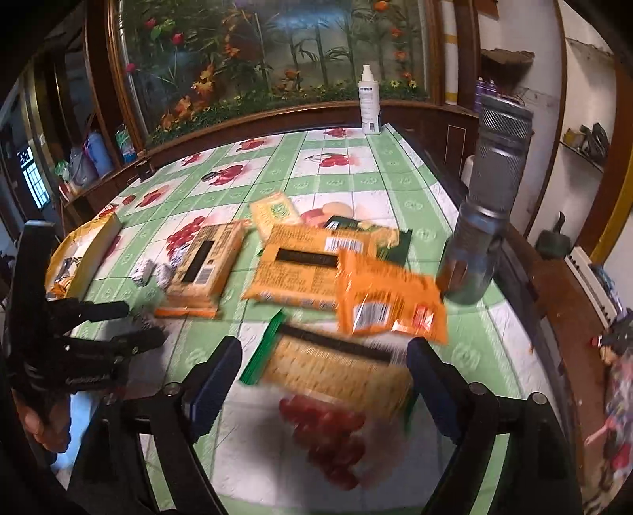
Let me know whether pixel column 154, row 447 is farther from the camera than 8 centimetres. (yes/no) Yes
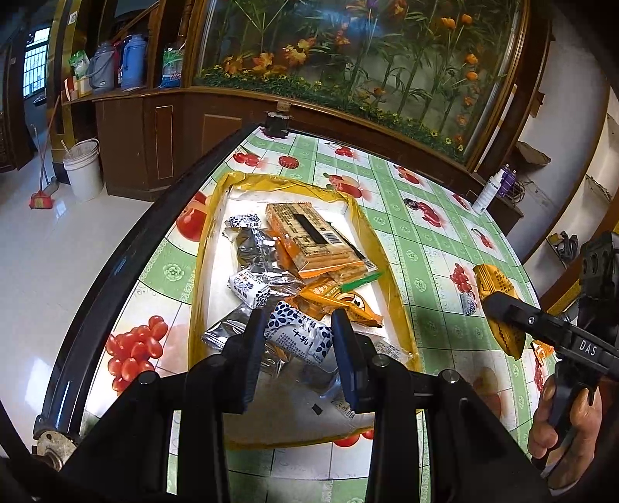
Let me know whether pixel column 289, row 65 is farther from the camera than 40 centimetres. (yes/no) Yes
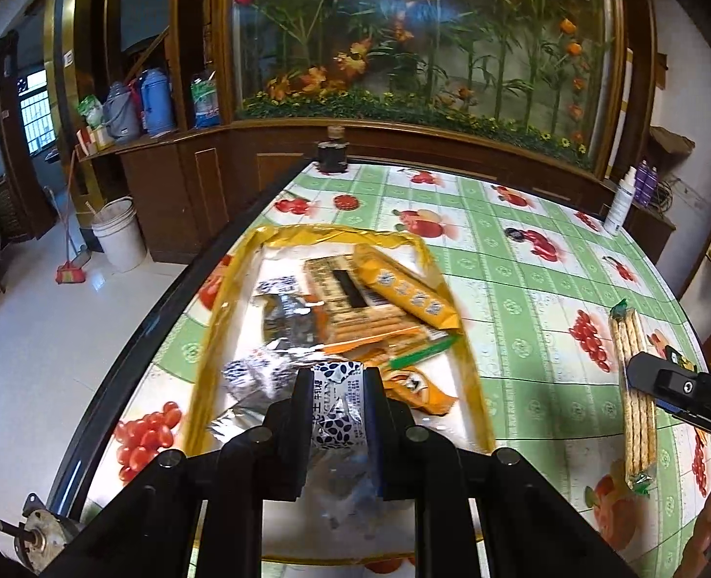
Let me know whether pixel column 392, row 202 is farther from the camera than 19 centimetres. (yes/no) Yes
